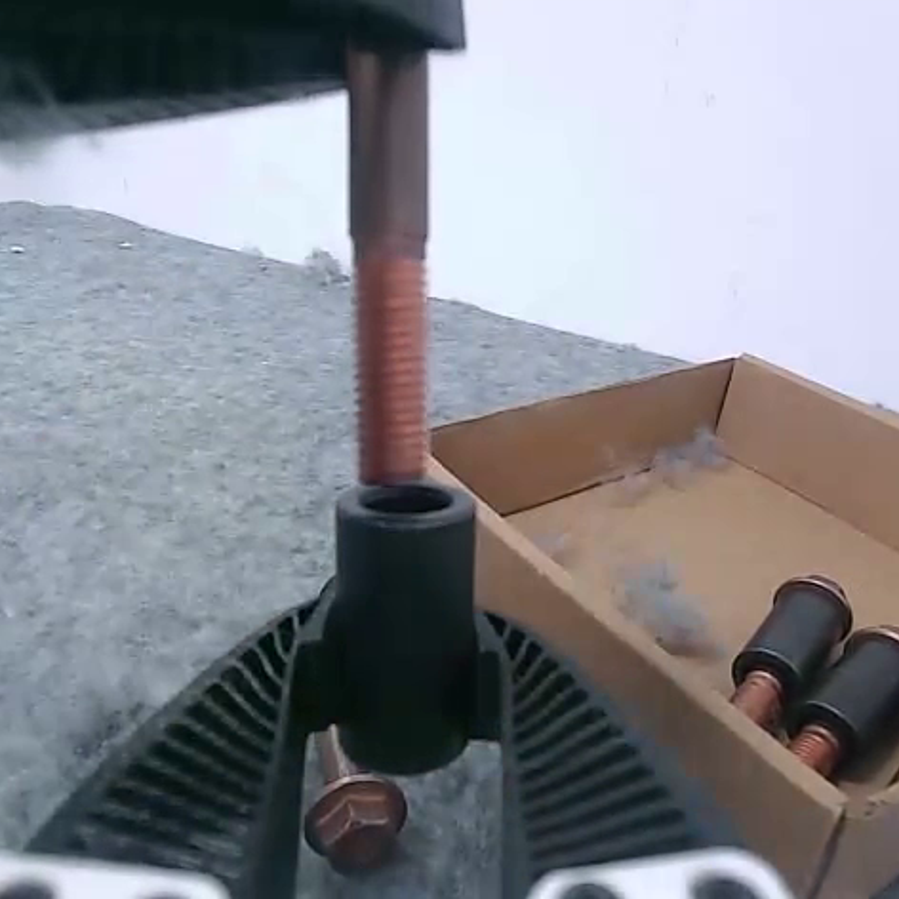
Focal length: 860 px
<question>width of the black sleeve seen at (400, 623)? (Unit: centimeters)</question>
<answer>~2.0 centimeters</answer>
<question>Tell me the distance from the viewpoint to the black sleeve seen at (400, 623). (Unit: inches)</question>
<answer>~4.3 inches</answer>
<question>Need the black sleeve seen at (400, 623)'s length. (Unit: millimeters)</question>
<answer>~38 millimeters</answer>
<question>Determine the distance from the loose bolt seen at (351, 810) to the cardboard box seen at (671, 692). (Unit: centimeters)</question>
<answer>~6.8 centimeters</answer>
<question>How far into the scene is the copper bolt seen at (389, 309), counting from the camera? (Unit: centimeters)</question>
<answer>~10.5 centimeters</answer>
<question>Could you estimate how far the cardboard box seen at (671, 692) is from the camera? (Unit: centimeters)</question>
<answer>~16.8 centimeters</answer>
